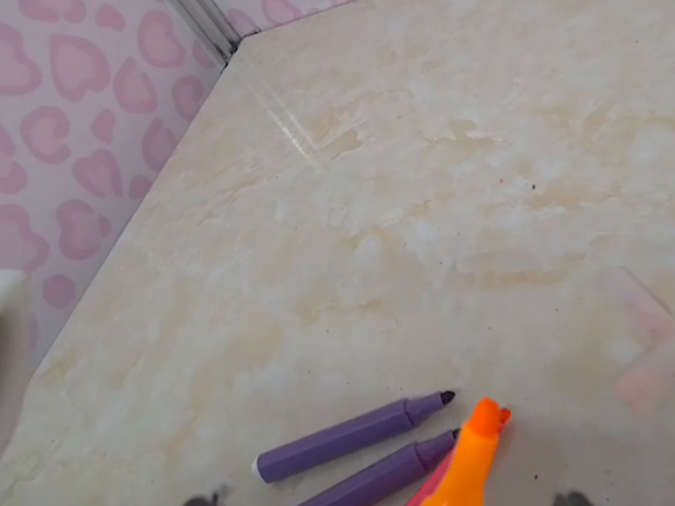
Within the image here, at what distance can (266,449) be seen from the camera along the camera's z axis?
362mm

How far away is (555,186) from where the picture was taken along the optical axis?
34.6cm

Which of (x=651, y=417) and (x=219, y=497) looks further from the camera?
(x=219, y=497)

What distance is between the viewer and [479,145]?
402 millimetres

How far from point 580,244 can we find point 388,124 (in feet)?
0.682

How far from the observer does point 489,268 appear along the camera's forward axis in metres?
0.341

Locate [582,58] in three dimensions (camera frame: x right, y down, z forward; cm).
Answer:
(17.4, -12.9, 39.2)

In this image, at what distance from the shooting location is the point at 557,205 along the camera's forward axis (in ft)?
1.108

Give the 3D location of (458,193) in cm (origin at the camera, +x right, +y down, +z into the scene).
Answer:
(8.3, -3.9, 38.7)

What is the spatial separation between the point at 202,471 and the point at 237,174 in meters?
0.269

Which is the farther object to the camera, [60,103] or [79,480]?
[60,103]

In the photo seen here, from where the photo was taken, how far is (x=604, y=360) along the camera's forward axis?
0.903ft

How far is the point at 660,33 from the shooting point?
1.189 ft

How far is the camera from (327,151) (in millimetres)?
504

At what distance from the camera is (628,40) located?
0.376 m

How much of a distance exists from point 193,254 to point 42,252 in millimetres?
234

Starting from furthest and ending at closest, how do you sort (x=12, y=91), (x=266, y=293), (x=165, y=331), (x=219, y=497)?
(x=12, y=91), (x=165, y=331), (x=266, y=293), (x=219, y=497)

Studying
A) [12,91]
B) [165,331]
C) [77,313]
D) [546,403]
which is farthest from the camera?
[12,91]

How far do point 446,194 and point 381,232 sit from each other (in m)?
0.051

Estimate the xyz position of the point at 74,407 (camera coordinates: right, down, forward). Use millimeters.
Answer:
(-207, 112, 498)

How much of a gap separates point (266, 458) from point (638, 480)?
0.191 meters

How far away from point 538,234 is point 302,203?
0.208m

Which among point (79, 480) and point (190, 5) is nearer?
point (79, 480)
